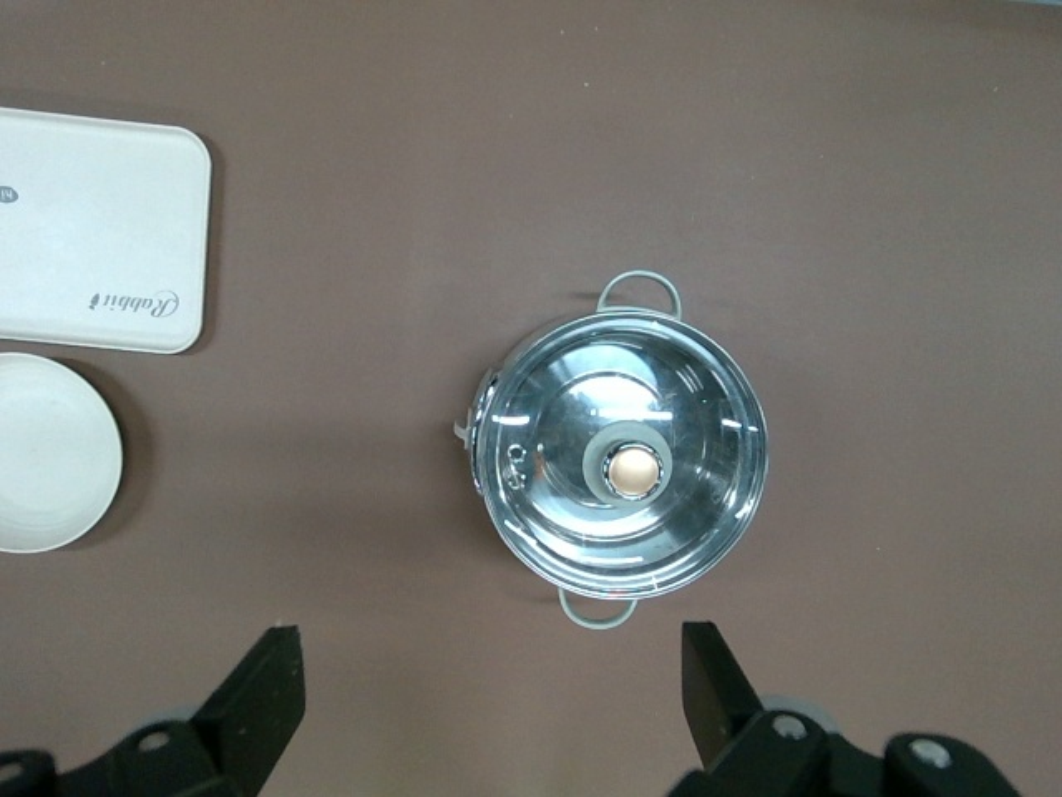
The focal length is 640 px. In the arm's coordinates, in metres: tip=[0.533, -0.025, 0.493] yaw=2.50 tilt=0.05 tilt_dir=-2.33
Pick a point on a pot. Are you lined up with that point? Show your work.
Pot: at (619, 469)
Going straight down, the gripper lands at: (516, 435)
Gap right in the picture ≈ 0.079 m
Gap up in the picture ≈ -0.014 m
Picture right, in the arm's axes = (cos(yaw), sin(yaw)) = (cos(2.50), sin(2.50)) = (-0.801, 0.598)
Picture up, in the arm's axes = (-sin(yaw), cos(yaw)) = (-0.598, -0.801)
Move = gap right × picture right + gap up × picture up = 0.079 × (-0.801, 0.598) + (-0.014) × (-0.598, -0.801) = (-0.055, 0.058) m
New position = tip + move = (0.533, -0.025) + (-0.055, 0.058) = (0.478, 0.033) m
Length of the move = √((-0.055)² + 0.058²) = 0.080 m
Lined up (within 0.02 m)? 0.080 ≥ 0.02, so no
